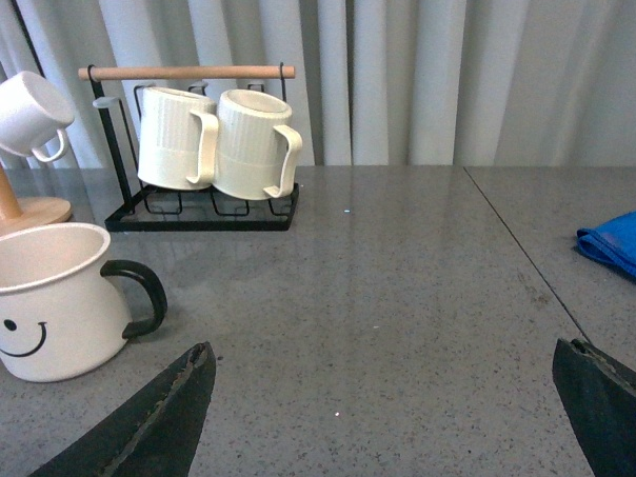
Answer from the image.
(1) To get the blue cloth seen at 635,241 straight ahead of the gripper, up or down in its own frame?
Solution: In the gripper frame, pointing straight at the blue cloth seen at 635,241 requires the gripper to move down.
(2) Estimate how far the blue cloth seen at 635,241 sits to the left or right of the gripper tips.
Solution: 296 millimetres to the right to line up with the blue cloth seen at 635,241.
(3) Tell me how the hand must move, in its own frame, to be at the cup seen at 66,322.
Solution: Measured from the fingertips in the gripper's own frame, the cup seen at 66,322 lies 189 millimetres to the left, 107 millimetres down and 141 millimetres forward.
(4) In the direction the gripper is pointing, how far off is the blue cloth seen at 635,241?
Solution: Still 301 millimetres.
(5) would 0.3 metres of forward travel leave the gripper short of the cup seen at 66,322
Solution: no
